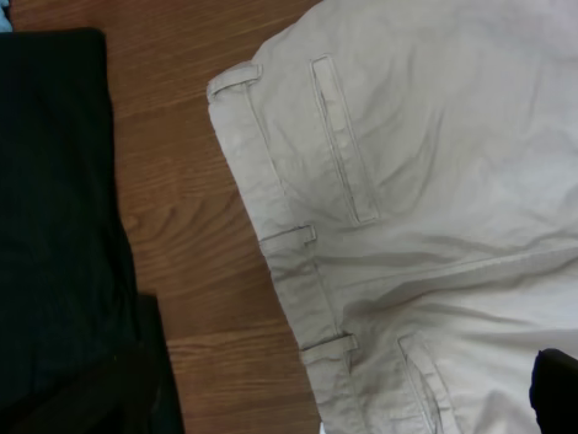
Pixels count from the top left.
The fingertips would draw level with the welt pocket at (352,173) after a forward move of 26 cm.
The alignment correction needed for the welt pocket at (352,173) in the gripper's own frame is 1 cm to the right and 4 cm down.
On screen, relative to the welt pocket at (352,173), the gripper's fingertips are lower.
